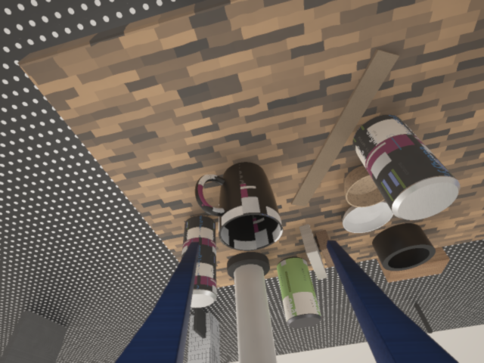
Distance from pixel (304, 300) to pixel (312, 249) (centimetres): 11.6
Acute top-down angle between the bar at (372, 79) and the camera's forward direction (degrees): 19
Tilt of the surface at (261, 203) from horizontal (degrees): 89
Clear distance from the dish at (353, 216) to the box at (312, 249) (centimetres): 5.5
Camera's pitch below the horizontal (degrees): 45
